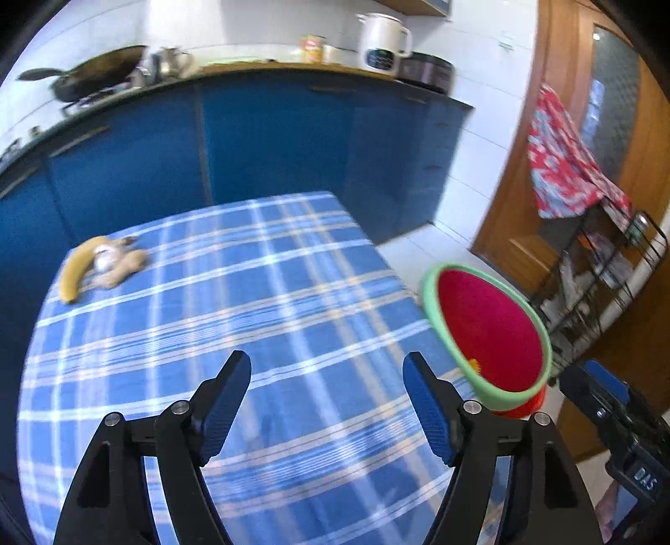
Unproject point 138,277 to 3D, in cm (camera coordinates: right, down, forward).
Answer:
(-26.0, -1.2, 28.3)

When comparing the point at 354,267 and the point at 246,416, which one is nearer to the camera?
the point at 246,416

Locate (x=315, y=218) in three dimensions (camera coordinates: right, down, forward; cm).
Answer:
(-2.2, -10.8, 40.3)

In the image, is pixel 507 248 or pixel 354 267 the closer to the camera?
pixel 354 267

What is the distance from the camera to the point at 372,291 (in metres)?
0.303

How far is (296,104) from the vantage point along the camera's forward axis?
0.547 meters

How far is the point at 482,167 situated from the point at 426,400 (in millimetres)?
1423

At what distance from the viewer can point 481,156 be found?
105.1cm

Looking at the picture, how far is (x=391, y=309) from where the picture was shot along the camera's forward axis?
0.938 ft

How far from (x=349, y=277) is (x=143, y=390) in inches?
10.41

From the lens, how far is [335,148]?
724 mm

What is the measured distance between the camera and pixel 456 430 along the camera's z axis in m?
0.065

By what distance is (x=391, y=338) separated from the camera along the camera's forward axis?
258mm

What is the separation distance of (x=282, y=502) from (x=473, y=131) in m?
1.520

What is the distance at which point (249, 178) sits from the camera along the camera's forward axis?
0.621 meters

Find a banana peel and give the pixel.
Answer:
(79, 263)

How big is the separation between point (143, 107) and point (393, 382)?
2.119 ft

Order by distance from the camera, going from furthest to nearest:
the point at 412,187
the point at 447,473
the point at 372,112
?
the point at 412,187 → the point at 372,112 → the point at 447,473
